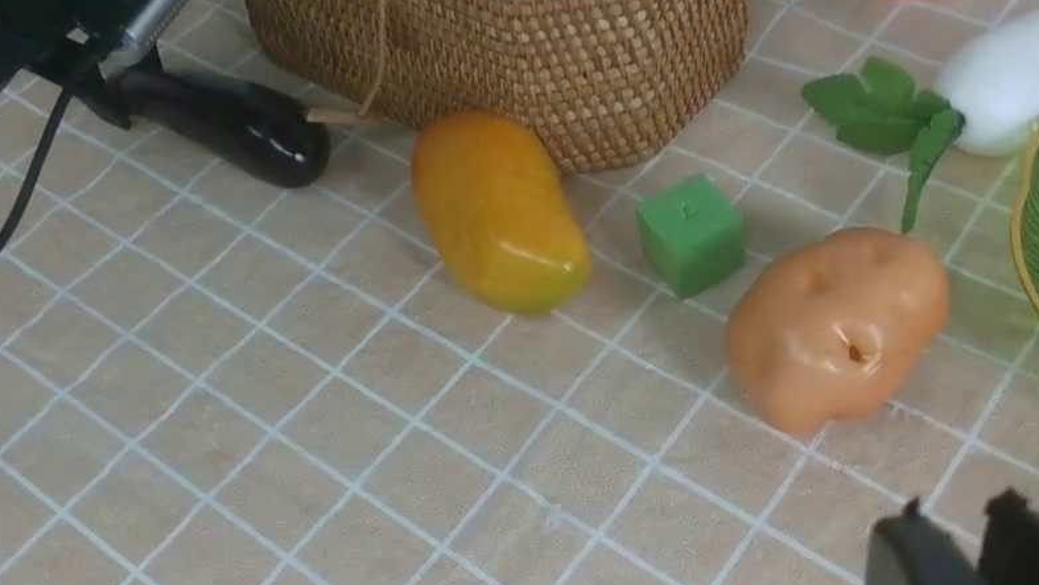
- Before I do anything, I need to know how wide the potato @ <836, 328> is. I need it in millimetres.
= 90
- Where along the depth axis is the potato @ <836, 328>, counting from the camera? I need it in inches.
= 17.8
